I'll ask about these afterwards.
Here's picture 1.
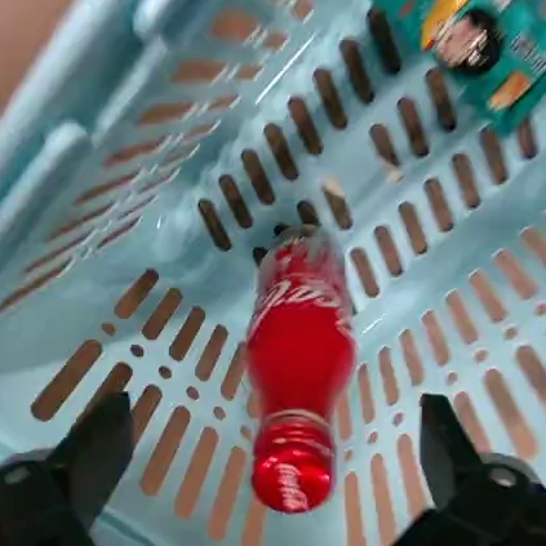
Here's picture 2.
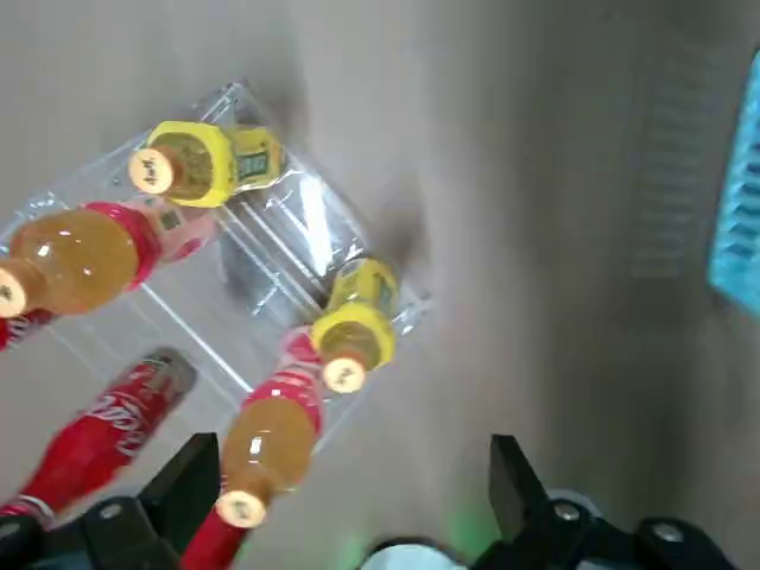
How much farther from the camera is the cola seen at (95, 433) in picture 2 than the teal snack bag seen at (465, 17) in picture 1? 5.4 cm
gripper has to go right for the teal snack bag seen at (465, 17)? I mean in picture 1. yep
